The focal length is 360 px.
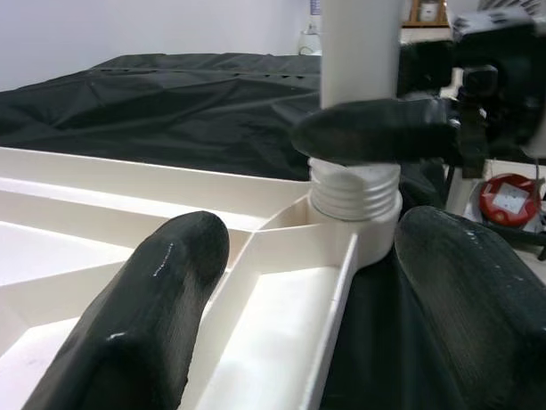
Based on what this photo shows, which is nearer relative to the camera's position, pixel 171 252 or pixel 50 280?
pixel 171 252

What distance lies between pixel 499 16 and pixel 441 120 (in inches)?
2.11

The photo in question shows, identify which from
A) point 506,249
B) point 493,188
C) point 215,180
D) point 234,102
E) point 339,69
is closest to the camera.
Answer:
point 506,249

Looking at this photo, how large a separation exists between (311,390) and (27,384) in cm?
12.3

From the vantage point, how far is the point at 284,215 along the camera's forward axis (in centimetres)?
21.9

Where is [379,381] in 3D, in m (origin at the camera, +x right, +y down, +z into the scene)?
(0.048, 0.079, 0.160)

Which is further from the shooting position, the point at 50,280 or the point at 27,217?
the point at 27,217

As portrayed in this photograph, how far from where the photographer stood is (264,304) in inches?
7.46

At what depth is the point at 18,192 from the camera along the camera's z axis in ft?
0.878

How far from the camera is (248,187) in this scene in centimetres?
23.9

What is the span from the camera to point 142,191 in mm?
261

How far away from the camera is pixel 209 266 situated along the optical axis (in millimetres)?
89

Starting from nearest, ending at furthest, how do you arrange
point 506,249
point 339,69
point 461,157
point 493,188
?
1. point 506,249
2. point 461,157
3. point 339,69
4. point 493,188

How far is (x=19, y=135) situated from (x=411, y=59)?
37.6 cm

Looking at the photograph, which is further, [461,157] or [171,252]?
[461,157]

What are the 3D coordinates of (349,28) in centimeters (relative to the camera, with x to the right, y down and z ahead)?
(3.8, -8.7, 17.8)

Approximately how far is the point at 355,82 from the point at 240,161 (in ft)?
0.502

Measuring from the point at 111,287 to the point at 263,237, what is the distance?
5.47 inches

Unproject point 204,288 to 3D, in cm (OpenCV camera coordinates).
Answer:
(-1.6, 2.0, 8.6)

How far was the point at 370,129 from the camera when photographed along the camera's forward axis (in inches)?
6.05

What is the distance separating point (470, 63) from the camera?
15.3 centimetres

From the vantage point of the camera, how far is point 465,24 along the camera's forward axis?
0.156 meters

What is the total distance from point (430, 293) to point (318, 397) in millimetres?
90
